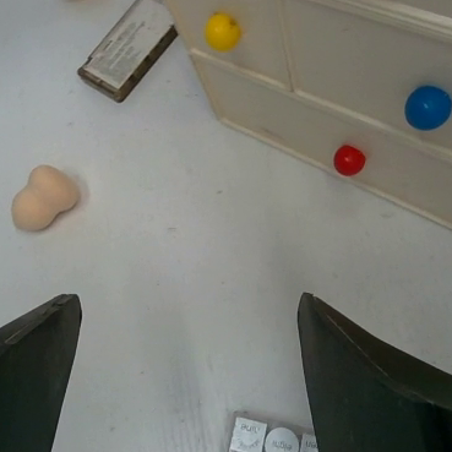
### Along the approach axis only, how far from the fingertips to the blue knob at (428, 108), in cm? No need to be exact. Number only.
9

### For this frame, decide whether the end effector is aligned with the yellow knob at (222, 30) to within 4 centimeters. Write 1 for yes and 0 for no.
1

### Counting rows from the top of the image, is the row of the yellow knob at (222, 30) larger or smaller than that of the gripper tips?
smaller

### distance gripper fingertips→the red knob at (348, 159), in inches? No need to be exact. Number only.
7

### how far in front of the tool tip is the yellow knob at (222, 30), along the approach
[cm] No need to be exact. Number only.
16

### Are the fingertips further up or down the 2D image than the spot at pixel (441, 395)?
up

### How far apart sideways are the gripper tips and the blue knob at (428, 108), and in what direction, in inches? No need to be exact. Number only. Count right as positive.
+4

